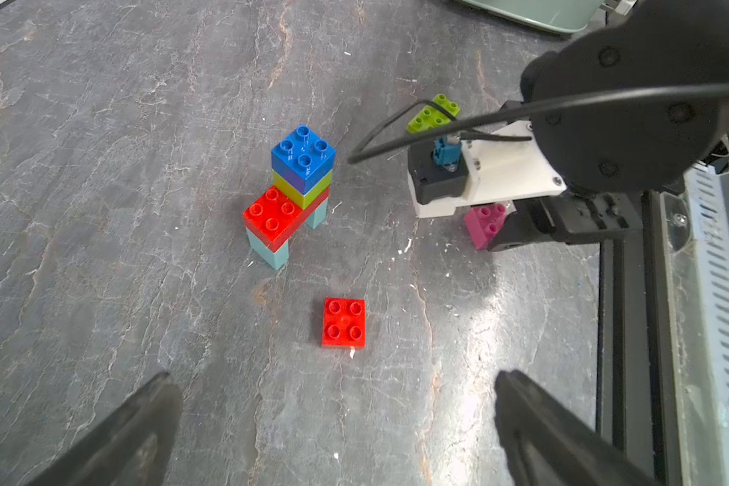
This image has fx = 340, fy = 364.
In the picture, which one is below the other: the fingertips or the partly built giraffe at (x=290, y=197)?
The fingertips.
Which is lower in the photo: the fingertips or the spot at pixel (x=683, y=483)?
The spot at pixel (x=683, y=483).
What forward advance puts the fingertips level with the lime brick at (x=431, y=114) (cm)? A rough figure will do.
31cm.
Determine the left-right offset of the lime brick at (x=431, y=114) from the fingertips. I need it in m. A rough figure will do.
0.11m right.
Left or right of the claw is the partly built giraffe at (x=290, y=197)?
Left.
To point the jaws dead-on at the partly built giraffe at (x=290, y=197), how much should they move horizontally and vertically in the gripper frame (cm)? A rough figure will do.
3cm left, then 3cm down.
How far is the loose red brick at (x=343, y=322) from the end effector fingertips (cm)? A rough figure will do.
16cm.
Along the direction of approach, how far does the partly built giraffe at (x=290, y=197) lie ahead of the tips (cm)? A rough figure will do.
16cm.
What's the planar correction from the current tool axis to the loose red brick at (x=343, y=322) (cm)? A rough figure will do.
1cm right, then 11cm down.
